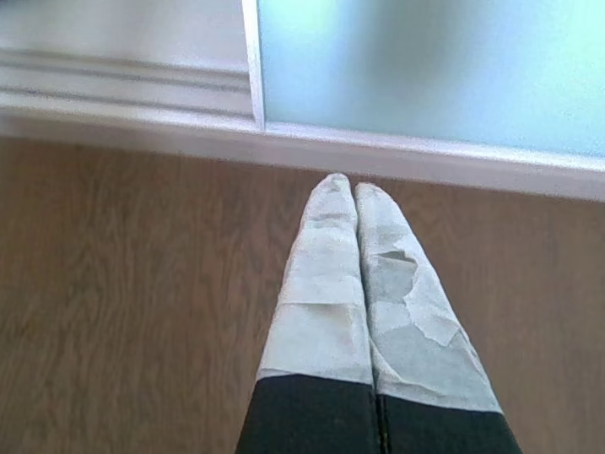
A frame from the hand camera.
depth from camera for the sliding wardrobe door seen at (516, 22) Close to 0.496 meters.
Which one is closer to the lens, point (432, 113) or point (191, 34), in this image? Point (432, 113) is nearer.
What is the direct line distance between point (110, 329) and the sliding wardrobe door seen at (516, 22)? I get 0.579 meters.
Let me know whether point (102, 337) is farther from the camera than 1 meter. no
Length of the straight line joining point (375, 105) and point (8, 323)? ~0.536 meters
